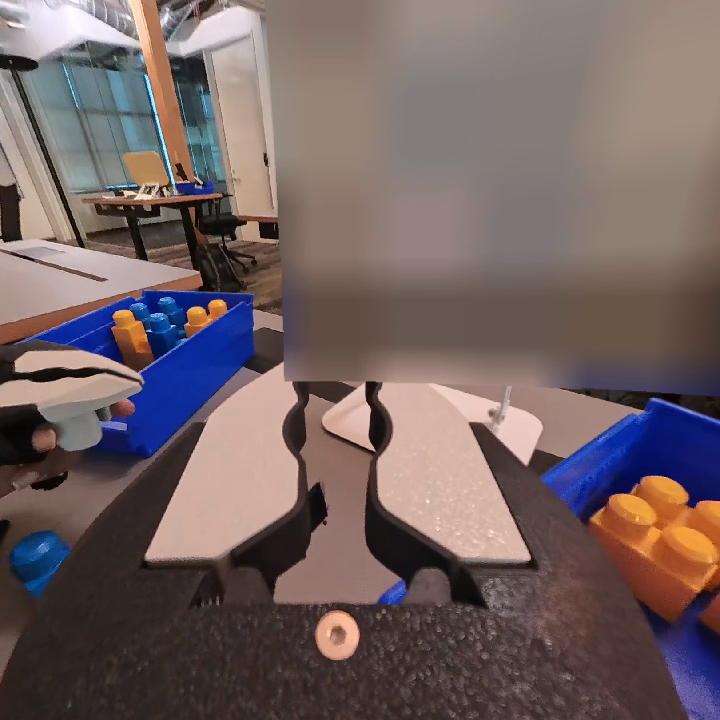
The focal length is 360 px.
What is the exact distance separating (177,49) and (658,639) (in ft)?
23.605

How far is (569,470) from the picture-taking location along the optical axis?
0.763 ft

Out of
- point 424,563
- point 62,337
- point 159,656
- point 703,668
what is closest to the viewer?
point 159,656

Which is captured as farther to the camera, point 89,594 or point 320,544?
point 320,544

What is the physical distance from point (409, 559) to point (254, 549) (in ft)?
0.097

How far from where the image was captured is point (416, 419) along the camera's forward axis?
0.096 meters

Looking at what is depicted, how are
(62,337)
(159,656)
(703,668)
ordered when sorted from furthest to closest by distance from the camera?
(62,337) → (703,668) → (159,656)

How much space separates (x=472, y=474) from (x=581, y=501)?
9.36 inches

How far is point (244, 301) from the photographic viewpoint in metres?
0.570

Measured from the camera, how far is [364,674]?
1.70 inches

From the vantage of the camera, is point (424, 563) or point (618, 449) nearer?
point (424, 563)

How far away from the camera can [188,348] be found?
0.418 meters

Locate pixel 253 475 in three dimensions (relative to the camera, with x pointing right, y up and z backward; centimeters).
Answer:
(-2.4, -2.6, -7.6)

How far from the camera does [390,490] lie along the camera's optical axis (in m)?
0.074

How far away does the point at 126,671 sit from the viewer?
0.136 feet

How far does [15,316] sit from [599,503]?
901mm

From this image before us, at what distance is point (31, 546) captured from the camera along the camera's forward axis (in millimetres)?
220

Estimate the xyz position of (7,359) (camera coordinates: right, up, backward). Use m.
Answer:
(-0.251, 0.001, -0.237)

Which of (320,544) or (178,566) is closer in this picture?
(178,566)

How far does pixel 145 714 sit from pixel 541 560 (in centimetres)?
6.3

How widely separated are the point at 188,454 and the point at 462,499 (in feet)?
0.203

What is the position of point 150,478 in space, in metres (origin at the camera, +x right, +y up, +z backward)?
(-0.046, -0.026, -0.074)

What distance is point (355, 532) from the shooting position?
0.298 metres
